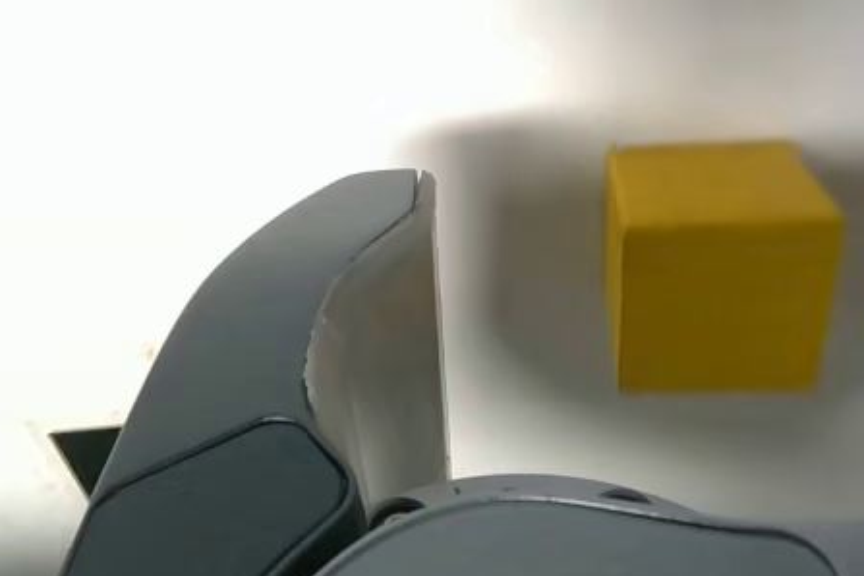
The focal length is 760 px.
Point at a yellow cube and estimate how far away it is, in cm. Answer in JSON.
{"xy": [725, 236], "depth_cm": 14.2}
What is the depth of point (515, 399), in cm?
21.5
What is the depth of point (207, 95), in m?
0.182
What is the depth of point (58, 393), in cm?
23.7
